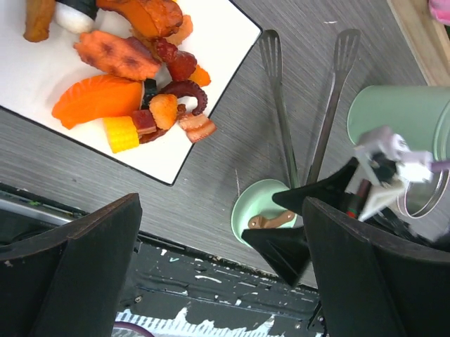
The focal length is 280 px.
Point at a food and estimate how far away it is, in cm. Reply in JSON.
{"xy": [100, 96], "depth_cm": 25.3}
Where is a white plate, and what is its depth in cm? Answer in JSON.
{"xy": [39, 70], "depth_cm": 24.8}
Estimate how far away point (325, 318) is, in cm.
11.5
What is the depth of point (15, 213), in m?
0.28
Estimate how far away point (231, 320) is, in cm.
46.2
